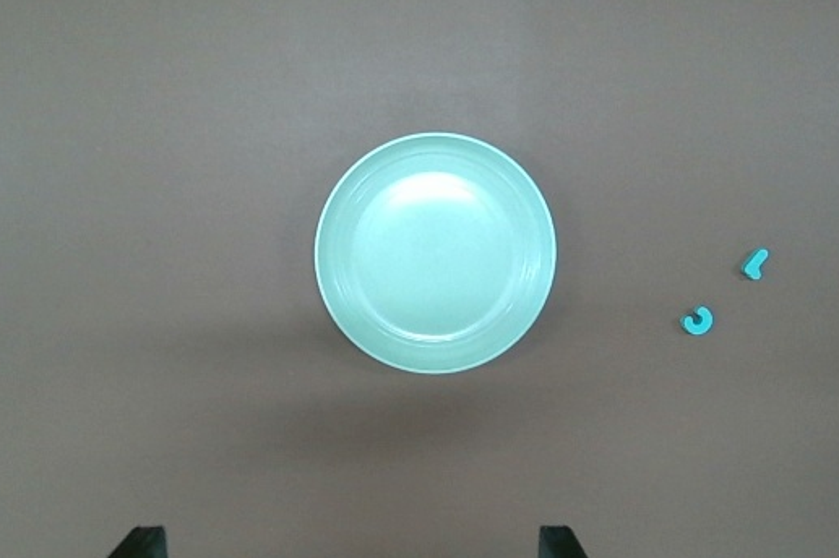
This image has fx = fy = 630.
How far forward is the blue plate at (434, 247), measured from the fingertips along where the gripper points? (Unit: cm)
37.4
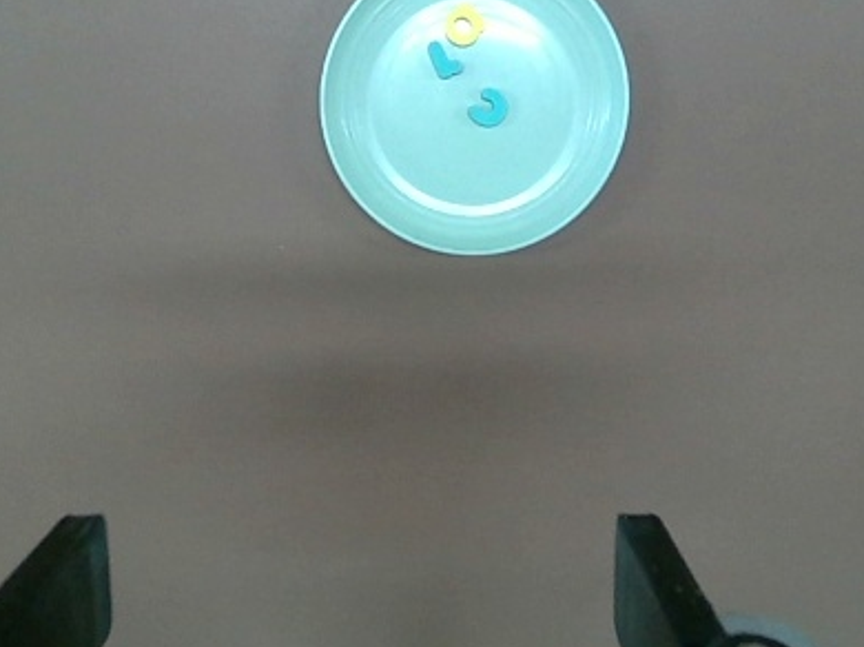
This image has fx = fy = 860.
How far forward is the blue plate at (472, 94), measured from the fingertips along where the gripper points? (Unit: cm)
41.0
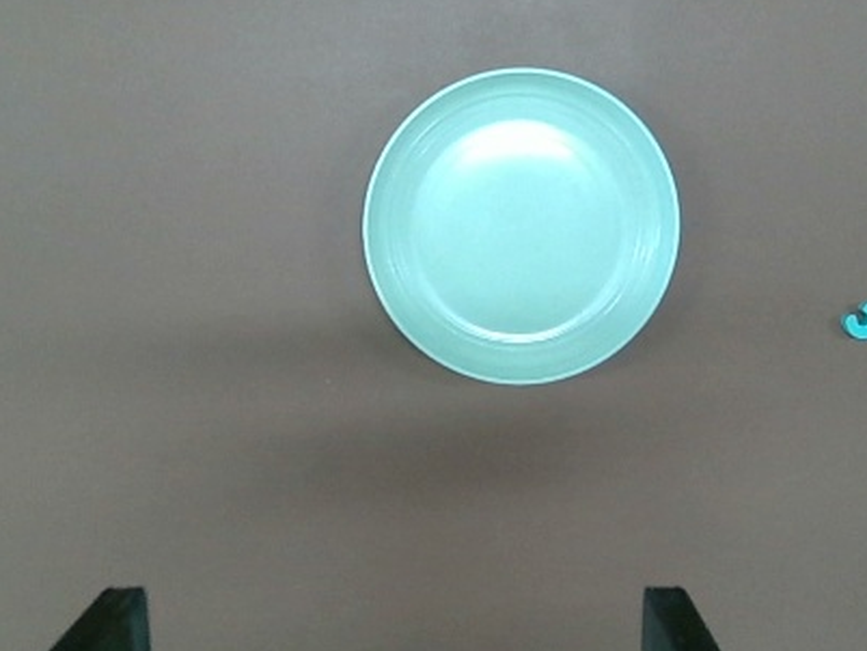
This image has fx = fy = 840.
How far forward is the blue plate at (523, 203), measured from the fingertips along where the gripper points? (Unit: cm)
37.9
